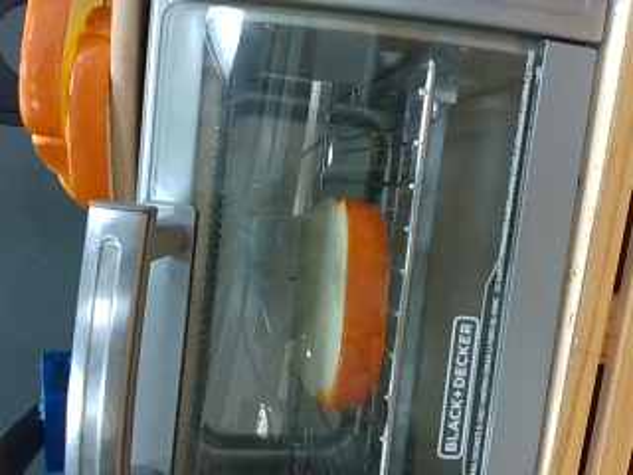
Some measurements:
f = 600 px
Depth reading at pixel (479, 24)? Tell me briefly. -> The picture puts pixel (479, 24) at a depth of 9.4in.
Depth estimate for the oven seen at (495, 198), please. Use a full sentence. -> The distance from the camera to the oven seen at (495, 198) is 10.0in.
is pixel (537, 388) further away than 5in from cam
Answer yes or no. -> yes
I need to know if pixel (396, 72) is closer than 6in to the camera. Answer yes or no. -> no
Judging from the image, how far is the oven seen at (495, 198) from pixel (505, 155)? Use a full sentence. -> Measured point to point, the oven seen at (495, 198) and pixel (505, 155) are 0.7in apart.
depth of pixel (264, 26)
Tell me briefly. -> Pixel (264, 26) is at a depth of 9.6in.
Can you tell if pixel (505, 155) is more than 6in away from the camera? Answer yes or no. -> yes
